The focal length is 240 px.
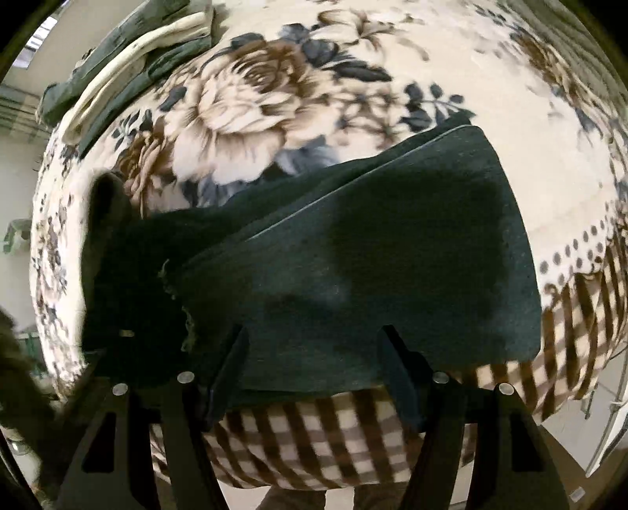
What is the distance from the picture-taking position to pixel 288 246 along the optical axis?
0.175 metres

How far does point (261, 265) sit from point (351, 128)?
13.4cm

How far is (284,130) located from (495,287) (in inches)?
8.44

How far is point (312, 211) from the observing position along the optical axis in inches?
6.74

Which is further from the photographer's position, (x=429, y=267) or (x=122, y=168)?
(x=122, y=168)

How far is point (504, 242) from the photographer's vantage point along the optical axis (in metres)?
0.137

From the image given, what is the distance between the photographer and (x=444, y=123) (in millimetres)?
156

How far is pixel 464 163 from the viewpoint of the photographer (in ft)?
0.478

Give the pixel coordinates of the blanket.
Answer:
(432, 67)

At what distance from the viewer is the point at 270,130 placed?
0.633 ft

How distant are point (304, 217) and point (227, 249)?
0.217 feet

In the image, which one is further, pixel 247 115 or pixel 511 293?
pixel 247 115

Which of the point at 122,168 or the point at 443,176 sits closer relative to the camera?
the point at 443,176

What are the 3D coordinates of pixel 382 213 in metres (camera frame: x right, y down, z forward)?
(0.048, -0.036, 0.162)

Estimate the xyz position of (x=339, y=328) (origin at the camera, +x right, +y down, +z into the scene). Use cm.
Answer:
(1.8, 4.4, 16.4)

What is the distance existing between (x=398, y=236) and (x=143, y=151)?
0.323 meters

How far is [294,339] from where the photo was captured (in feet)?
0.552

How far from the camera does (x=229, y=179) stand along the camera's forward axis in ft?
0.663
